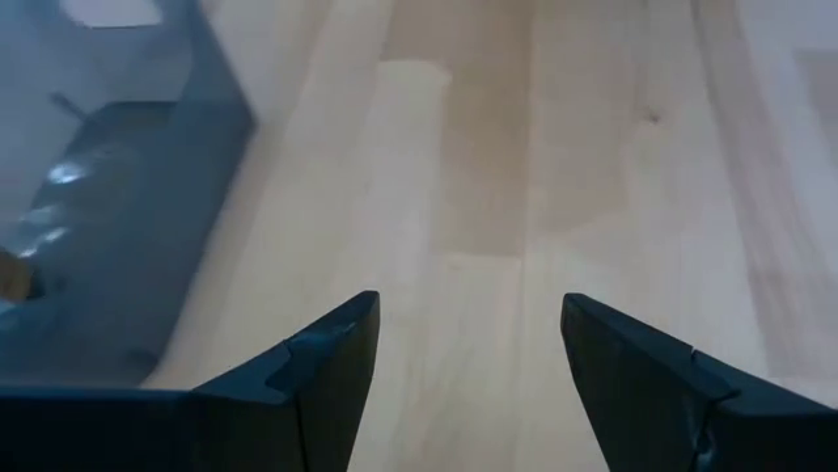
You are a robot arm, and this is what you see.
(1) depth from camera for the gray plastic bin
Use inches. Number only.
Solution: 10.4
